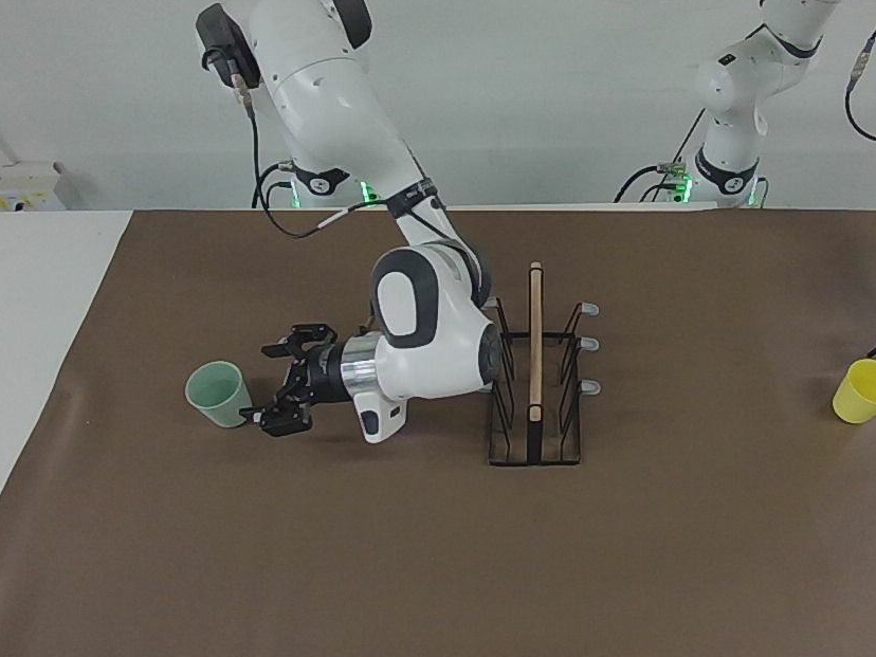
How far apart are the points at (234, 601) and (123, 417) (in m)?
0.348
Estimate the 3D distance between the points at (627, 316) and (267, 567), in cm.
66.1
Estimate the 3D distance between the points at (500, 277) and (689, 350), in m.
0.347
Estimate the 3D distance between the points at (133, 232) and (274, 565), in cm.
71.1
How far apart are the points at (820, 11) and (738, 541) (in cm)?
79.5
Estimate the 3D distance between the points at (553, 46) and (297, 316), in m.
1.002
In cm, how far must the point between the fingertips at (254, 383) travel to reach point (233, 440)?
16.0
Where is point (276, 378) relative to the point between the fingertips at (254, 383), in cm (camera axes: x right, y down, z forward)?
-3.5, 0.4, 16.5
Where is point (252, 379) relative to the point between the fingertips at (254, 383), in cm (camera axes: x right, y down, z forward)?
-7.3, 0.5, 16.3
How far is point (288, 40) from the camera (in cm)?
69.8
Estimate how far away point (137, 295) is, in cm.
110.5
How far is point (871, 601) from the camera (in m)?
0.839
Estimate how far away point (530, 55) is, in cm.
166.4
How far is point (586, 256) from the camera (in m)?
1.181
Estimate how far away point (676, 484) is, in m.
0.929
